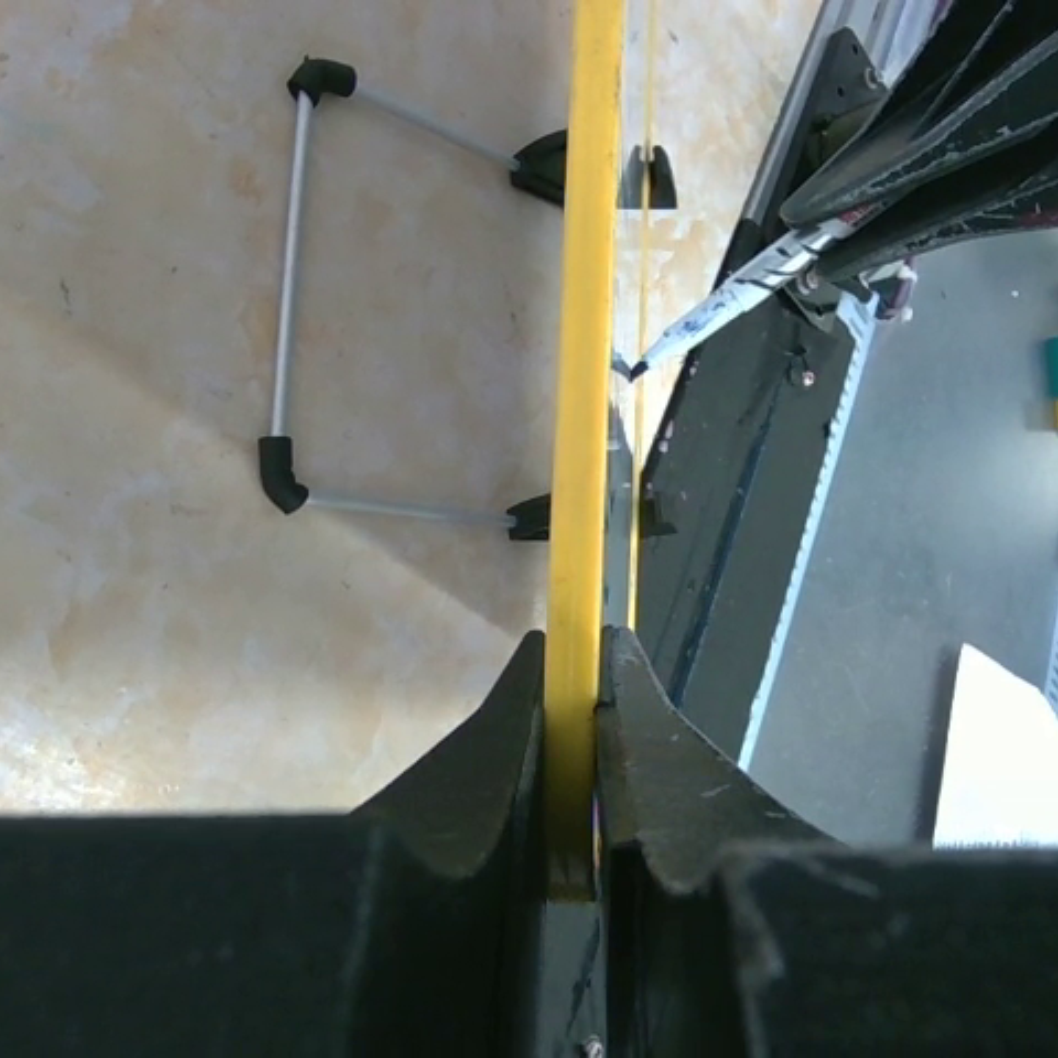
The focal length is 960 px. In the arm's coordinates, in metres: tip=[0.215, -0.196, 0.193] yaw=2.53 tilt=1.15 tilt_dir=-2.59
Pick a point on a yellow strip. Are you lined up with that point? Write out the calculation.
Yellow strip: at (583, 386)
Where the gripper would land if lowered straight down: (171, 651)
Error right in the picture ≈ -0.025 m, ignoring height (the point only appears right of the landing spot because of the viewpoint)
Error up in the picture ≈ 0.032 m
Picture right, in the arm's axes = (cos(yaw), sin(yaw)) = (cos(2.53), sin(2.53)) = (-0.819, 0.574)
Picture up, in the arm's axes = (-sin(yaw), cos(yaw)) = (-0.574, -0.819)
Move = error right · picture right + error up · picture up = -0.025 · (-0.819, 0.574) + 0.032 · (-0.574, -0.819) = (0.002, -0.041) m
Target = tip + move = (0.215, -0.196) + (0.002, -0.041) = (0.217, -0.237) m
Distance to move = √(0.002² + (-0.041)²) = 0.041 m
Lined up (within 0.02 m)? 0.041 ≥ 0.02, so no
